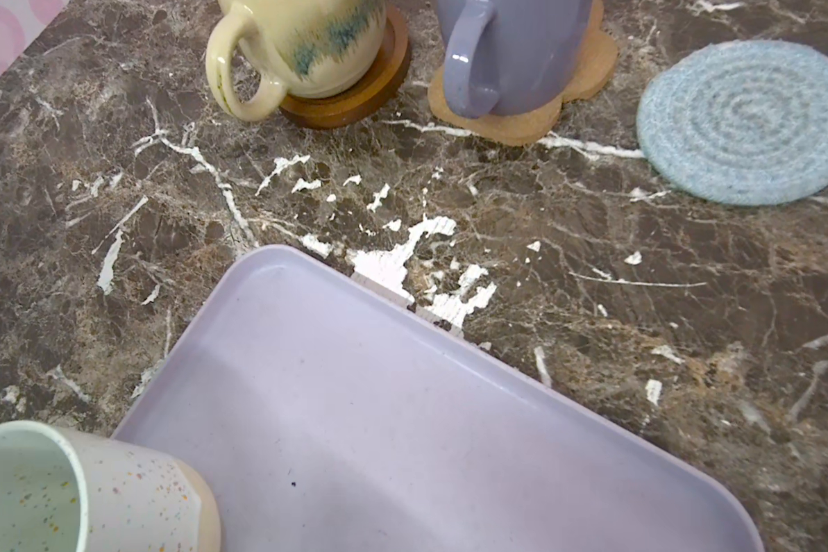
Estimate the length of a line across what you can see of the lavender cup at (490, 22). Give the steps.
Actual size ≈ 7.8 cm
Edges: (439, 22), (587, 22)
Size in pixels = 587 − 439 = 148 px
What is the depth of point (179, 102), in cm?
38.4
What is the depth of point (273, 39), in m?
0.27
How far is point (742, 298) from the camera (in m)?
0.23
